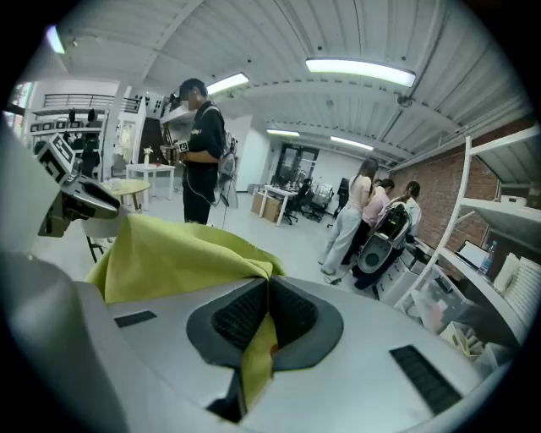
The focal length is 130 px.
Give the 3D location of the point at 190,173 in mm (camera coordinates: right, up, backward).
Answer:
(-603, 306, -855)

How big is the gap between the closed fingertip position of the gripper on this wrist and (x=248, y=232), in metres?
2.139

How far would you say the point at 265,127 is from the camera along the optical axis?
14.389ft

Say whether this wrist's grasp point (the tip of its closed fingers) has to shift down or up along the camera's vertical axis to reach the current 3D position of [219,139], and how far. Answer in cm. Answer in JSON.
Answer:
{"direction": "up", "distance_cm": 58.0}

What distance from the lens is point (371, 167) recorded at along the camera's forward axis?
122.8cm

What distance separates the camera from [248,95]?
2345 mm

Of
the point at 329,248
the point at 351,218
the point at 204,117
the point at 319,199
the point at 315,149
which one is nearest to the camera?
the point at 204,117

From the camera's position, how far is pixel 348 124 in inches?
104.33

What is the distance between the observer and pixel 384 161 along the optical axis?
353.2cm

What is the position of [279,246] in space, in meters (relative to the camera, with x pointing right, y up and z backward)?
(0.147, -0.526, -2.031)

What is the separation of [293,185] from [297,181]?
0.718 ft

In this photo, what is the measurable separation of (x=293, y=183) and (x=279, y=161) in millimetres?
2408

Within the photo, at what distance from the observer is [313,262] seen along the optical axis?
1.819 metres

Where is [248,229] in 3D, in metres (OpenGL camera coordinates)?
(-0.389, -0.283, -2.295)

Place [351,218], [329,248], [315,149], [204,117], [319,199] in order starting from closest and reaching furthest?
1. [204,117]
2. [351,218]
3. [329,248]
4. [319,199]
5. [315,149]

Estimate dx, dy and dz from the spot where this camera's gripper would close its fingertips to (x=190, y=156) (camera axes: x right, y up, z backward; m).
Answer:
(-0.555, 0.463, -0.666)

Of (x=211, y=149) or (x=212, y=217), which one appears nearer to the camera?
(x=211, y=149)

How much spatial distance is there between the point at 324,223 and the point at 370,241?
270.8 centimetres

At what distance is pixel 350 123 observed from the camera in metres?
2.530

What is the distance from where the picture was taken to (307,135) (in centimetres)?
419.6

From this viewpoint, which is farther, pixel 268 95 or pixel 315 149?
pixel 315 149

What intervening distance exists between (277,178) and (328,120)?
87.12 inches

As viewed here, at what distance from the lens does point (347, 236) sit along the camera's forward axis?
142.4 centimetres

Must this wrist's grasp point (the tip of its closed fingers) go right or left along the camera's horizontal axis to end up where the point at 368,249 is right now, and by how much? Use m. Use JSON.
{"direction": "right", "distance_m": 1.168}

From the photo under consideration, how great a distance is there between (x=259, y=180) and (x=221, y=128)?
186.70 inches

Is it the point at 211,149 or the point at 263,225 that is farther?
the point at 263,225

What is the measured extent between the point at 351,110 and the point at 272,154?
12.240 feet
